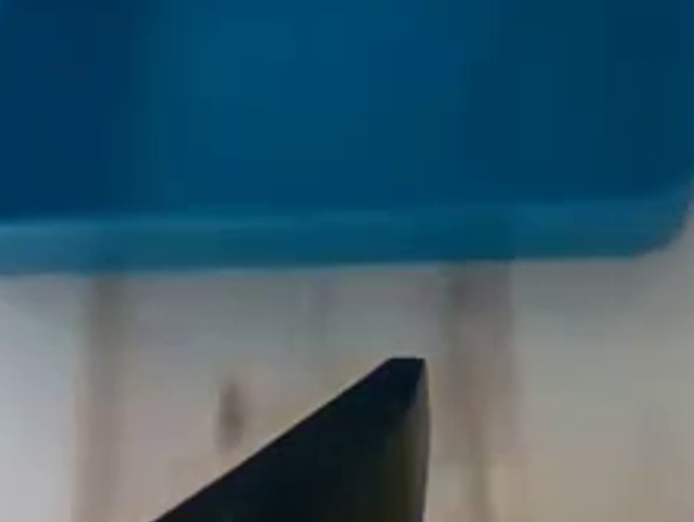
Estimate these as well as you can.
[INFO] the surface at 371,285 to the surface at 513,162 straight line: 5.4 cm.
[INFO] deeper of the surface at 300,437 and the surface at 7,248: The surface at 7,248.
[INFO] the surface at 670,477 or the surface at 479,122 nearer camera: The surface at 670,477.
[INFO] camera depth of the surface at 513,162: 28.5 cm.
